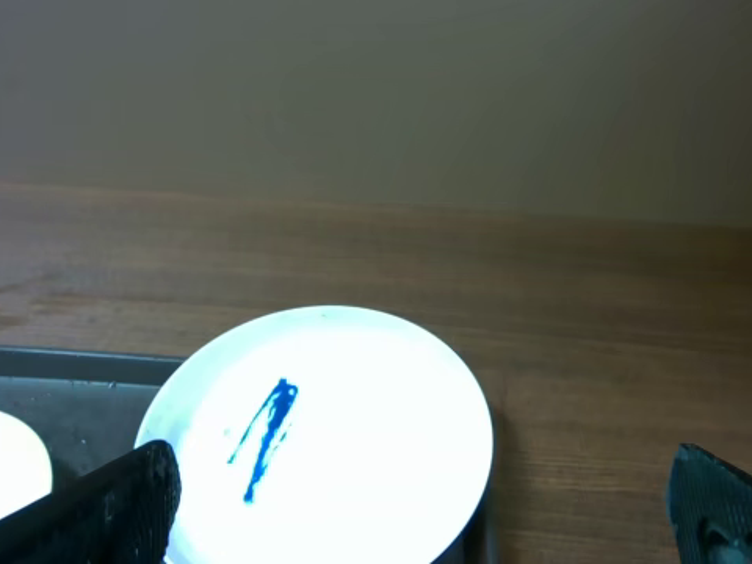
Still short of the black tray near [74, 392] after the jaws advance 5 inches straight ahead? yes
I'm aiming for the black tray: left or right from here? left
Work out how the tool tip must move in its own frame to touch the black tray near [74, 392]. 8.8 inches left, 5.0 inches down, 7.4 inches forward
